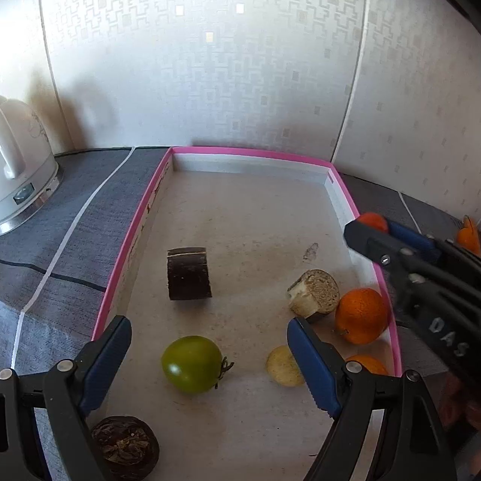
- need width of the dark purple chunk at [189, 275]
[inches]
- Around 1.0 in.
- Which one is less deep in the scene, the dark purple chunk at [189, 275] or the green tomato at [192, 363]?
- The green tomato.
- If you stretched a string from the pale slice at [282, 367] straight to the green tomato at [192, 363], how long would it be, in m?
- Around 0.051 m.
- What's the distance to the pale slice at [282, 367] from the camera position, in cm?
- Around 11.3 cm.
